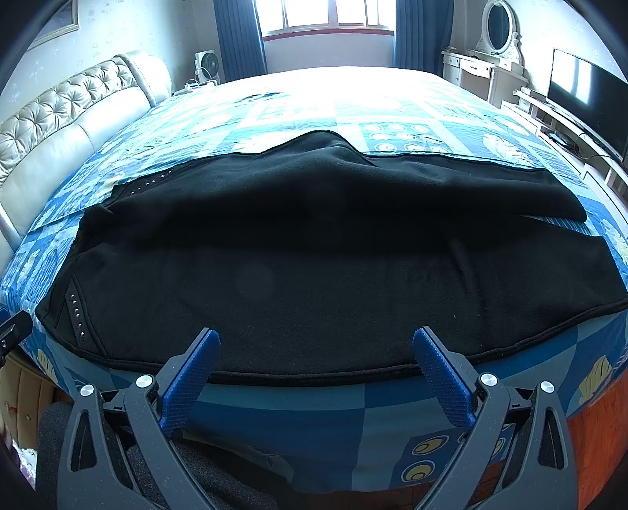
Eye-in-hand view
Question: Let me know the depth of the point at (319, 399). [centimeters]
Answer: 13.0cm.

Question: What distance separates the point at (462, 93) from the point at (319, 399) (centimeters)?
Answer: 117.0cm.

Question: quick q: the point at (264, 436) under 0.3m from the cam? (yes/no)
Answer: Yes.

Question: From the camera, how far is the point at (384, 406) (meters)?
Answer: 0.124m.

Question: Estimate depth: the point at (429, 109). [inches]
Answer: 18.4in.

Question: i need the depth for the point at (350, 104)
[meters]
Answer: 0.489m.

